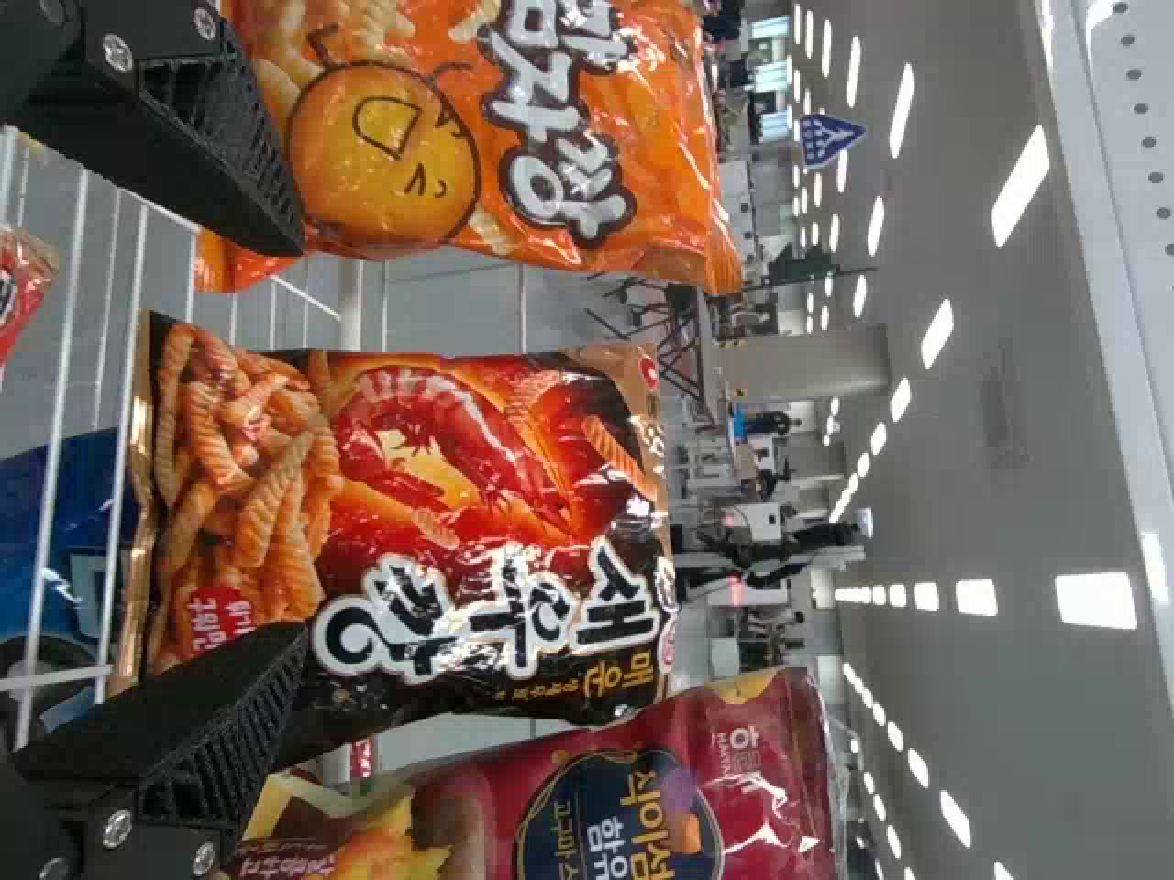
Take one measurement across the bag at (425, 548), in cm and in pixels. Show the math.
Real span ~ 19.3 cm
Endpoints: (137, 530), (670, 565)
Apparent span = sqrt((670 - 137)**2 + (565 - 530)**2) = 534 px
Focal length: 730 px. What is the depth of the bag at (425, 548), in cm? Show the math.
Depth = focal length * real span / apparent span = 730 * 19.3 / 534 = 26.4 cm
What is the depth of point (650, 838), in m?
0.243
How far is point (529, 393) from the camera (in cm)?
29.0
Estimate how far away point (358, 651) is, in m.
0.236
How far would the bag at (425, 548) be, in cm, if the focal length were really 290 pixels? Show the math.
Depth = focal length * real span / apparent span = 290 * 19.3 / 534 = 10.5 cm
